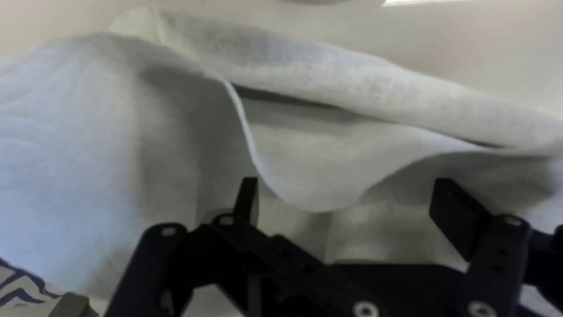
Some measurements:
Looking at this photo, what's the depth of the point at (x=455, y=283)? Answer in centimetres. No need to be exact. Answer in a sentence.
The estimated depth of the point at (x=455, y=283) from the camera is 9 cm.
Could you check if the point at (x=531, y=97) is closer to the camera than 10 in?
yes
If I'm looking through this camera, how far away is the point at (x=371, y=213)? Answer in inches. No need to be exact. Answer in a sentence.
The camera is separated from the point at (x=371, y=213) by 6 in.
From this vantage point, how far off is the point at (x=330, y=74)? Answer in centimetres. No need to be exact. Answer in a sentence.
The depth of the point at (x=330, y=74) is 11 cm.
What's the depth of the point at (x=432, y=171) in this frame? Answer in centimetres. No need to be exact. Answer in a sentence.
The distance from the camera to the point at (x=432, y=171) is 15 cm.
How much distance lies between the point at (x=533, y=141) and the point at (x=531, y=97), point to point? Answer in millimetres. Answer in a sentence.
Measured in 3D, the distance from the point at (x=533, y=141) to the point at (x=531, y=97) is 91 mm.
